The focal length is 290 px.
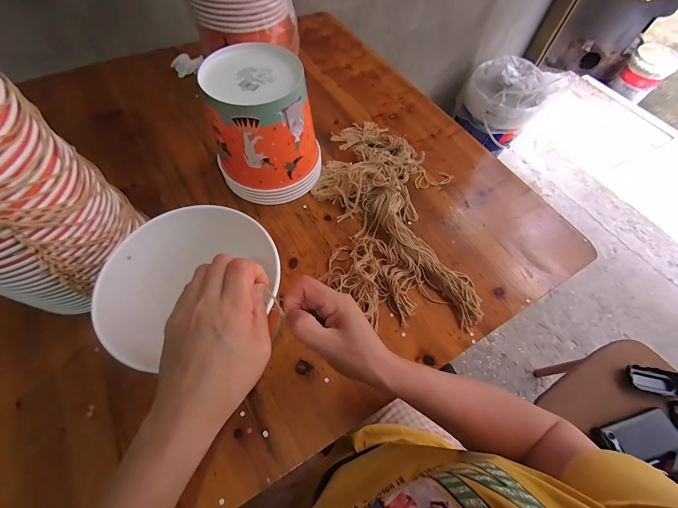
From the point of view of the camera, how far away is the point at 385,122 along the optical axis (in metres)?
0.58

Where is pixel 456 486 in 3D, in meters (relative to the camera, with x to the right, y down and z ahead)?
(0.094, 0.186, 0.234)

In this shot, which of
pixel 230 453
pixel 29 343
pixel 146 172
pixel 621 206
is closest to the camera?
pixel 230 453

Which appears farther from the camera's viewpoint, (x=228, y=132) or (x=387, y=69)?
(x=387, y=69)

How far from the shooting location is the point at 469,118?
1232 millimetres

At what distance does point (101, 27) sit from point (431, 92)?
42.02 inches

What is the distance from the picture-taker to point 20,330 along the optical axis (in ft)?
1.22

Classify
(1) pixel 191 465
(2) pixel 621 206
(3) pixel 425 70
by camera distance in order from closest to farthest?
(1) pixel 191 465 → (3) pixel 425 70 → (2) pixel 621 206

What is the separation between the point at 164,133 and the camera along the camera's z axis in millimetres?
553

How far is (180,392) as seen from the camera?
0.654 ft

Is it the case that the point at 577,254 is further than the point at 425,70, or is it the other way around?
the point at 425,70

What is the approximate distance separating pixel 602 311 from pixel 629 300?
12.2cm

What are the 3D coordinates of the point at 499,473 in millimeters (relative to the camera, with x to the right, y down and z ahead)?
(130, 178, 238)

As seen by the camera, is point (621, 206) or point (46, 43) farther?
point (621, 206)

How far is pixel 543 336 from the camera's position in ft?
3.51

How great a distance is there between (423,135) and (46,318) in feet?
2.13

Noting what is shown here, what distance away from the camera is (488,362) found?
3.360 feet

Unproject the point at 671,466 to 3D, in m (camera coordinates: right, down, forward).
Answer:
(0.617, 0.395, 0.546)

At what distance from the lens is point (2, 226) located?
24.8 cm

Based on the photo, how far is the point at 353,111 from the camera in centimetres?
59.2

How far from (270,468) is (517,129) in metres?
1.40

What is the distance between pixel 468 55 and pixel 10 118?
142.2cm

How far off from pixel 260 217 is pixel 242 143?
4.73 inches
